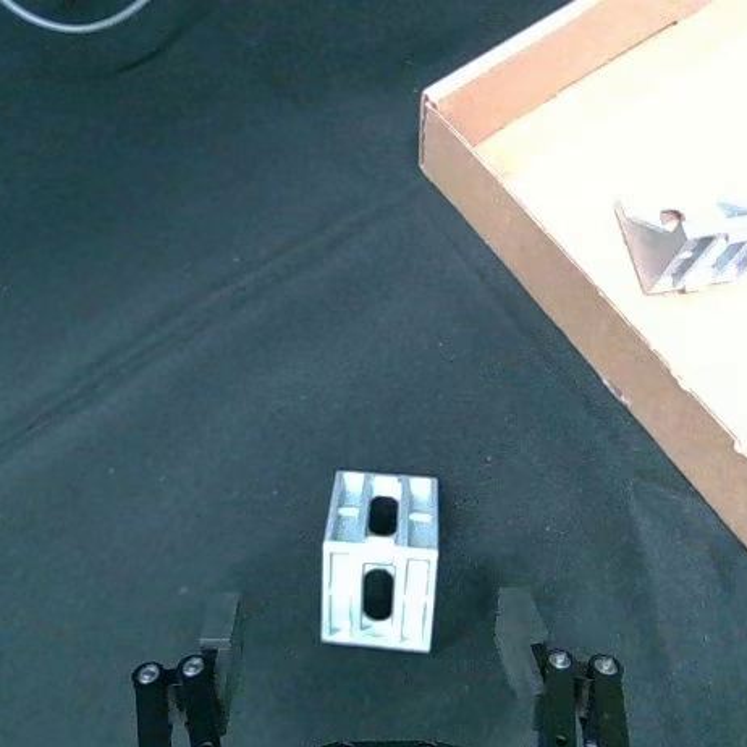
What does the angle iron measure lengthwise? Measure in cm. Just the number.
5.5
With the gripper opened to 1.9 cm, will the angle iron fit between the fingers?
no
